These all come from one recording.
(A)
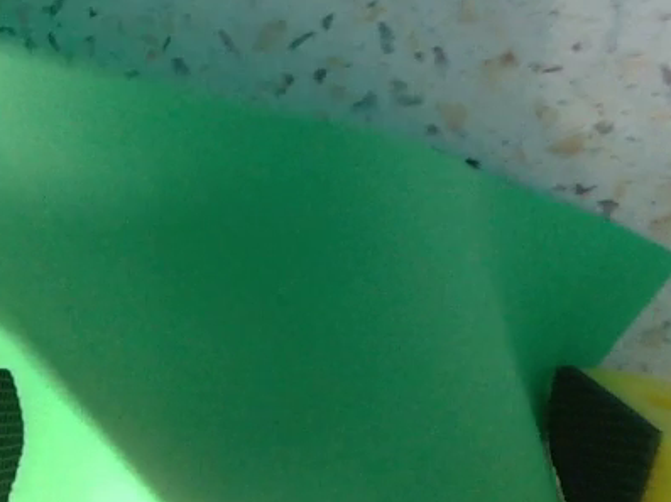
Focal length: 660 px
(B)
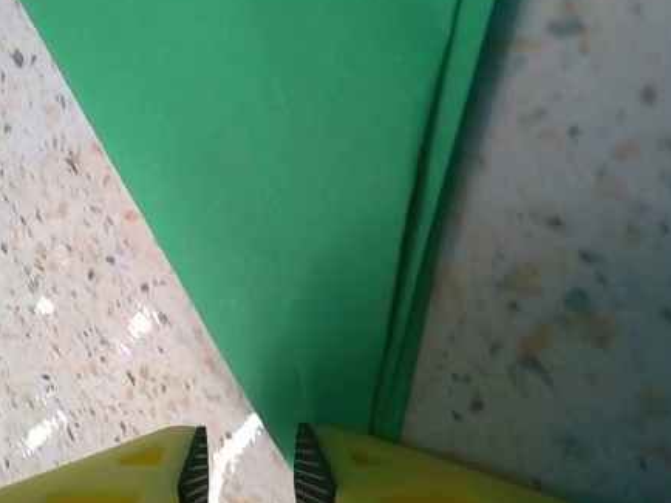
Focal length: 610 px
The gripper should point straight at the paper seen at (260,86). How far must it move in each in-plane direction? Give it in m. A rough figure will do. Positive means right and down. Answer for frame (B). 0.00, -0.05
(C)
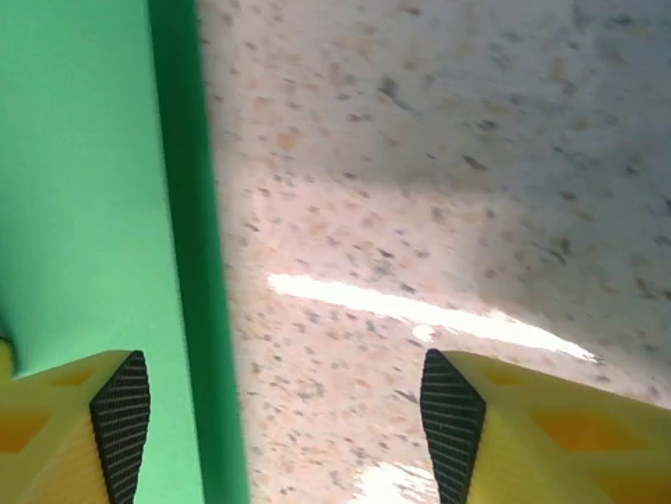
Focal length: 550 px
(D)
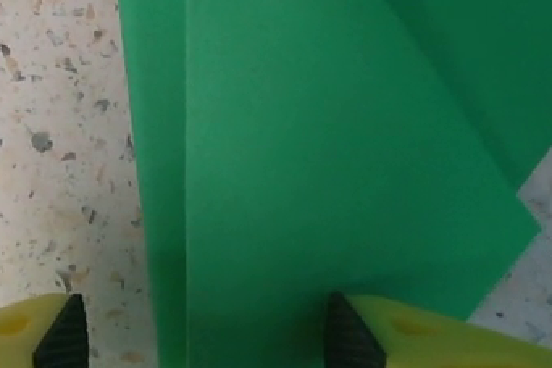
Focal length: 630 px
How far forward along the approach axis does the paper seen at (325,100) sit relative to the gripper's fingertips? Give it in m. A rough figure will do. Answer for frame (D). 0.02
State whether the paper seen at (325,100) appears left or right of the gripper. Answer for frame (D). right
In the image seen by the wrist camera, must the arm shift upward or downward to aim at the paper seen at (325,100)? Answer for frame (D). up
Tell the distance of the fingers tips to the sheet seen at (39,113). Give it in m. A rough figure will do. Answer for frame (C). 0.08
